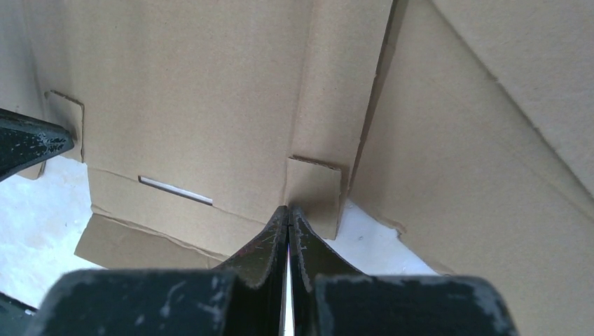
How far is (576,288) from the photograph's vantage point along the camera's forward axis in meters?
0.124

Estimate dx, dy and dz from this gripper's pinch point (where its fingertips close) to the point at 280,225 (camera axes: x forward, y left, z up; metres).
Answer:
(-0.036, 0.002, 0.000)

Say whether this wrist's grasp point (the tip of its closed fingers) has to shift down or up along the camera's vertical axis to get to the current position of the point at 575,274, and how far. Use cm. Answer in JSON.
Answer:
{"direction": "down", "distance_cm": 2.2}

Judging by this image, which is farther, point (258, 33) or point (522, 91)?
point (258, 33)

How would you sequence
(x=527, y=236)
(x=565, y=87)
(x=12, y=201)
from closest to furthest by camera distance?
(x=565, y=87) < (x=527, y=236) < (x=12, y=201)

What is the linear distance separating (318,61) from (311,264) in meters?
0.081

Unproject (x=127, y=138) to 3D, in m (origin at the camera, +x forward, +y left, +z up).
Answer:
(0.171, 0.096, 0.018)

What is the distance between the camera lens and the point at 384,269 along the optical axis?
0.151m

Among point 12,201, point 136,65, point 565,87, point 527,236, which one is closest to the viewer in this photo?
point 565,87

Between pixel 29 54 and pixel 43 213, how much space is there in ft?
0.376

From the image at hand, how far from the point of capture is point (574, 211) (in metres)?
0.115

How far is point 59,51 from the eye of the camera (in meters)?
0.165

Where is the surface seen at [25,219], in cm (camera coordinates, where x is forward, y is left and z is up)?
(22.9, 20.8, -3.8)

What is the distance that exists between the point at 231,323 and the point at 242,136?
0.391 feet

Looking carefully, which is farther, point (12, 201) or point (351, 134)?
point (12, 201)

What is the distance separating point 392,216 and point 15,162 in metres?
0.197

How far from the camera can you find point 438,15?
0.109 metres

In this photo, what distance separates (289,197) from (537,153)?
103 mm

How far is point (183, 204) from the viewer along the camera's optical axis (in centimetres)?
17.5

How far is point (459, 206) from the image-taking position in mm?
128

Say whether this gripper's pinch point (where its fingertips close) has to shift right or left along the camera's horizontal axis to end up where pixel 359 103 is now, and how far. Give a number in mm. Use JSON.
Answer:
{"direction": "right", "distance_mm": 30}

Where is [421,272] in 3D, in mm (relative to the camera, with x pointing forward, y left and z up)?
(145, -60, -49)

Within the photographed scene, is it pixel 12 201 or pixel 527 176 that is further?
pixel 12 201

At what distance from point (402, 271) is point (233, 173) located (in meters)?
0.097

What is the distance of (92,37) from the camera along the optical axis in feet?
0.508

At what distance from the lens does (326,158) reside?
13.8 cm

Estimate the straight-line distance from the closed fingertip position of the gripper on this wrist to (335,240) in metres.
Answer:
0.028
